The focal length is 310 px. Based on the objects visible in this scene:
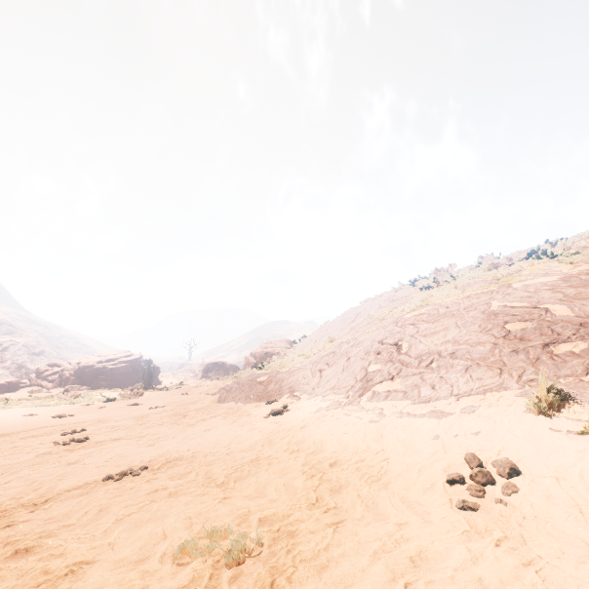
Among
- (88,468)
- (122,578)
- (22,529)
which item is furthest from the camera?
(88,468)

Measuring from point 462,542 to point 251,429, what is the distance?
5130mm

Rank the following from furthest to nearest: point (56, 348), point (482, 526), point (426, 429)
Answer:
point (56, 348)
point (426, 429)
point (482, 526)

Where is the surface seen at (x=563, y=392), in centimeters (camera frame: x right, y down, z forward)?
(352, 130, 401)

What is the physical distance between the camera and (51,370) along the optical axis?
4053 cm

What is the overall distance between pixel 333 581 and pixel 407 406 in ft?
12.2

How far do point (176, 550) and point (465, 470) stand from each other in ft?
9.32

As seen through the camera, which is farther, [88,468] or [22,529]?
[88,468]

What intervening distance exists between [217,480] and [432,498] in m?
2.61

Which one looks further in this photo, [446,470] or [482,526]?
[446,470]

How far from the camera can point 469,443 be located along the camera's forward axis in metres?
3.71

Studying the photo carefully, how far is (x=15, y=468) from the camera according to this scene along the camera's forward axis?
16.5 feet

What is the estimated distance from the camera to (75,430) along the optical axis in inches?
324

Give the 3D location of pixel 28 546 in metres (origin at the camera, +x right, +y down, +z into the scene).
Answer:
(-2.22, 2.11, 2.62)

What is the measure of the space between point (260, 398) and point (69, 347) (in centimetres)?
8996

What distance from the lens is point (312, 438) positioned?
533 centimetres

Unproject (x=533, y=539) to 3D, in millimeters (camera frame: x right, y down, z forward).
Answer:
(1703, 1750, 2166)

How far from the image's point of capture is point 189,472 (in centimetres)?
452

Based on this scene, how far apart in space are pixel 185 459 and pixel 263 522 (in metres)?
2.77

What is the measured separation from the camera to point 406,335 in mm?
8001

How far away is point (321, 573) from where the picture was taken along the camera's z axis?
2.12m

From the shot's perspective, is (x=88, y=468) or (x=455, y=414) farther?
(x=88, y=468)

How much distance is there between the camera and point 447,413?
15.4 ft
